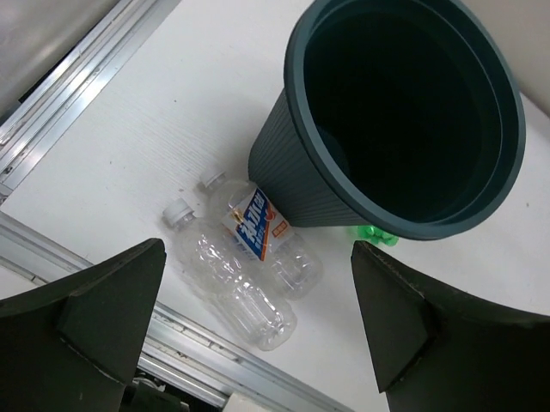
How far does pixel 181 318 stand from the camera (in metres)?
0.420

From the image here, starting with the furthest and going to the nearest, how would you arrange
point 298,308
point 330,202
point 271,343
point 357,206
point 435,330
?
point 298,308
point 271,343
point 330,202
point 357,206
point 435,330

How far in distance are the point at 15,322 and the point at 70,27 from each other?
489mm

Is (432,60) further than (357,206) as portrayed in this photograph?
Yes

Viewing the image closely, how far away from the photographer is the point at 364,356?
488 millimetres

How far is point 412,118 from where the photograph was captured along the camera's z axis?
1.299ft

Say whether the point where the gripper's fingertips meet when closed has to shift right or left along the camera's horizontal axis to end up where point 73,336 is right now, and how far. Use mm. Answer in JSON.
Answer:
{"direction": "left", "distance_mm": 43}

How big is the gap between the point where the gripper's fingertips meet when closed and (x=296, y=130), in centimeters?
12.0

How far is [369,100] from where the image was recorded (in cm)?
42.4

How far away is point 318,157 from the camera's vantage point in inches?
9.27

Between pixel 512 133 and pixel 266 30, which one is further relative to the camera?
pixel 266 30

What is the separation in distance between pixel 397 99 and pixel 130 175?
1.120 feet

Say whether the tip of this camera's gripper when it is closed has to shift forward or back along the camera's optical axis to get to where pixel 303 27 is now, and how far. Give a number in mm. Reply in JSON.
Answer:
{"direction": "forward", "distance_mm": 95}

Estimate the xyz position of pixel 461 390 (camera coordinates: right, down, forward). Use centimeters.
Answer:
(3.9, 3.7, 6.7)

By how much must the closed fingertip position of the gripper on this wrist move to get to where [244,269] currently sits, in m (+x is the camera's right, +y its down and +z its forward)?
(-0.023, 0.056, 0.253)

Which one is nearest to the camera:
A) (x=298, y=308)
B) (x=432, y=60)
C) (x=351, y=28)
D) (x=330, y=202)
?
(x=330, y=202)

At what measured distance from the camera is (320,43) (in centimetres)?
31.2

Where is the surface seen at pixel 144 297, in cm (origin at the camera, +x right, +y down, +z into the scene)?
(-4.7, 3.4, 12.9)

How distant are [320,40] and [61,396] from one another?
313 mm

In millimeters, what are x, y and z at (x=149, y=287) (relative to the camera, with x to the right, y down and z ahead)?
(-48, 31, 134)

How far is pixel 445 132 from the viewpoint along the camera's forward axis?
36.5 centimetres

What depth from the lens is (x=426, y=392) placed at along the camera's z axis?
0.260 feet

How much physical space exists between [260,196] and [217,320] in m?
0.170

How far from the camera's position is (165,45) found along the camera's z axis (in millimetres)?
468

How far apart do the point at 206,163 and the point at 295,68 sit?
24.8 cm

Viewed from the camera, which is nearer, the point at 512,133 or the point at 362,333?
the point at 512,133

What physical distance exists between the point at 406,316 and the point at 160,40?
497 millimetres
